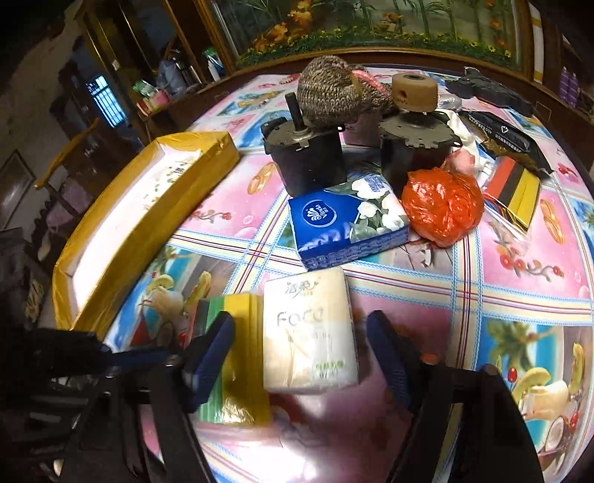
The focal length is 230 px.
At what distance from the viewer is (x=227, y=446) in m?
0.119

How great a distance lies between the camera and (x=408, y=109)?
134mm

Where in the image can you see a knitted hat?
(334, 97)

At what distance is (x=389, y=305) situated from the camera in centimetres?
15.2

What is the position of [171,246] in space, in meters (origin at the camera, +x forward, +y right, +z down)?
(0.246, -0.156, -0.010)

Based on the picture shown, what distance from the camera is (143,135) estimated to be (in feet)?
5.251

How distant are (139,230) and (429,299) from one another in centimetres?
28.1

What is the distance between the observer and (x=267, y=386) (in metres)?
0.116

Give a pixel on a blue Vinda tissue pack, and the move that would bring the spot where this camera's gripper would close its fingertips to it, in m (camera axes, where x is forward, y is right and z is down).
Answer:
[345, 227], offset (0.023, 0.029, -0.056)

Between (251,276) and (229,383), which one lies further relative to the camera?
(251,276)

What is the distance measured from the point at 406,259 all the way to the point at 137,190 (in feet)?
1.526

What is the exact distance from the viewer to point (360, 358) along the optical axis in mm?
138

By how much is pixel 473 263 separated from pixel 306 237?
0.137m

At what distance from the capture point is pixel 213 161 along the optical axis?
0.858ft

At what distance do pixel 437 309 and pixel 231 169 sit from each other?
0.989 feet

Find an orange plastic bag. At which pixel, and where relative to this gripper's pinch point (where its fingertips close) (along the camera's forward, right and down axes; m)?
[443,206], offset (0.005, 0.098, -0.070)

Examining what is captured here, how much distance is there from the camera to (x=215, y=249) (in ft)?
0.736

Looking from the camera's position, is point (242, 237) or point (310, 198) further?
point (242, 237)

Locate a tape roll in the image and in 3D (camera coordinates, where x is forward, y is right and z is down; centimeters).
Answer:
[414,93], at (11.7, 8.0, -11.4)

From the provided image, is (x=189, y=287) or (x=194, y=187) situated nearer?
(x=189, y=287)

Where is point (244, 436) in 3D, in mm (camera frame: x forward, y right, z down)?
(122, -41, 129)
